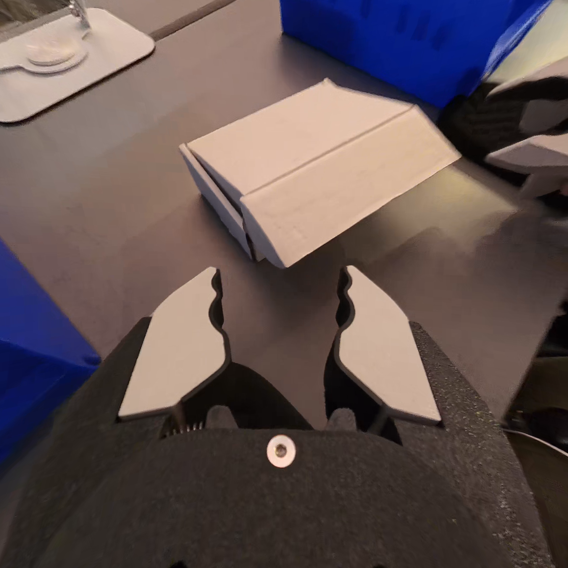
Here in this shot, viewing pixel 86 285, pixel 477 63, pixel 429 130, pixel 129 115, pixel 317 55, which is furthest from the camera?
pixel 317 55

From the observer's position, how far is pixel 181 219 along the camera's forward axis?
0.775 feet

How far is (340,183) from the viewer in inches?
5.98

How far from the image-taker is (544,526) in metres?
0.168

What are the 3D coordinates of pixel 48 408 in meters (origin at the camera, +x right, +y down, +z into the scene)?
(-0.147, 0.077, 0.149)

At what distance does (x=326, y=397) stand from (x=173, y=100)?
0.377m

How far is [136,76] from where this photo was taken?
31.5 centimetres

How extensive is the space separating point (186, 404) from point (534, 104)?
0.304 m

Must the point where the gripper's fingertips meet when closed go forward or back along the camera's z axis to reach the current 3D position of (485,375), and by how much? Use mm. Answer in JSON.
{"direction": "forward", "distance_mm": 42}

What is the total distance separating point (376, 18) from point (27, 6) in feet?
9.766

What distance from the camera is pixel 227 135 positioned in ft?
0.622

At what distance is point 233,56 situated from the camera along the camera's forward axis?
332mm

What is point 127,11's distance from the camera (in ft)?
1.217

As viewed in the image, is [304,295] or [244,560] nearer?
[244,560]

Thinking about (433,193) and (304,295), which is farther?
(433,193)

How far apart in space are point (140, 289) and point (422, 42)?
0.387 meters

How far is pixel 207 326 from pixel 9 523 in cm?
21.4

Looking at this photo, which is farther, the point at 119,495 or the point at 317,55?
the point at 317,55

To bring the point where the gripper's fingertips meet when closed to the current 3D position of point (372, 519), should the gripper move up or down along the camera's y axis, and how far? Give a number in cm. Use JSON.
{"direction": "down", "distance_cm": 4.9}

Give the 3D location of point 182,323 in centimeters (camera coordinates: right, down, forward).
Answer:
(-3.7, 1.4, 8.6)

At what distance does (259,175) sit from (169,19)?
0.428 m

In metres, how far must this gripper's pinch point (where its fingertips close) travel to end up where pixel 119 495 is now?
0.115

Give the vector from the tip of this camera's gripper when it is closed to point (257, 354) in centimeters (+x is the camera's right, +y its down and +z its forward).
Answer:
(-2.0, 6.5, 4.7)

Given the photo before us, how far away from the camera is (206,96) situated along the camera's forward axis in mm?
303

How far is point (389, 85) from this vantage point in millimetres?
313

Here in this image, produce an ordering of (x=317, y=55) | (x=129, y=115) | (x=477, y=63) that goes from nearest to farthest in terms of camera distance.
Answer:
(x=477, y=63), (x=129, y=115), (x=317, y=55)

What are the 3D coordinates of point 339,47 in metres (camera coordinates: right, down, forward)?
(0.074, -0.316, 0.319)
